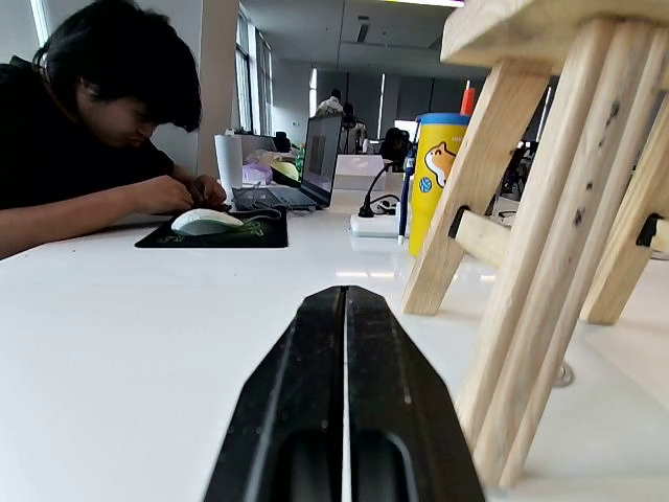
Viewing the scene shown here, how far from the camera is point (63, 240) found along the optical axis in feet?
1.683

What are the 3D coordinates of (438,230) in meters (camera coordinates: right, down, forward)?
(0.083, -0.037, 0.271)

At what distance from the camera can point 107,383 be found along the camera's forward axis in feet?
0.721

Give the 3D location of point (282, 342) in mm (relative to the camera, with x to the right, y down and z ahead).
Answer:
(-13, 15, 70)

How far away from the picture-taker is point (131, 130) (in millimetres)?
601

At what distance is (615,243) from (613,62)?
0.724 feet

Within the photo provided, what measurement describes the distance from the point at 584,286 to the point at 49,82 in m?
0.807

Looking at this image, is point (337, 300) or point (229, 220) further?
point (229, 220)

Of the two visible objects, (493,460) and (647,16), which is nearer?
(647,16)

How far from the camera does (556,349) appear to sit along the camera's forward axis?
0.479 ft

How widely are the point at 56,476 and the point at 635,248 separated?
17.42 inches

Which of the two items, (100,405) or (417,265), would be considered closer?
(100,405)

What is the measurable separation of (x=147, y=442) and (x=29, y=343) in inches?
6.66

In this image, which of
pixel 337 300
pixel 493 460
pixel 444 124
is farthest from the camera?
pixel 444 124

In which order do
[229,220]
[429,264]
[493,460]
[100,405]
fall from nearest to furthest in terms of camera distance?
[493,460], [100,405], [429,264], [229,220]

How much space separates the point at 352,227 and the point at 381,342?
22.79 inches

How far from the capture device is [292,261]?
46.6 centimetres

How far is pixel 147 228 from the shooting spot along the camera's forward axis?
606mm

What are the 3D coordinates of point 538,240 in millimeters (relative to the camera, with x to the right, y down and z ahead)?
(87, -15, 141)

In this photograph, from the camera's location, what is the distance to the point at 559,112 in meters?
0.135

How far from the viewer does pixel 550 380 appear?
0.149 m

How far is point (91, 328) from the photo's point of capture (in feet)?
0.921

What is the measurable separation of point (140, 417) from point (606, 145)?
0.916 ft
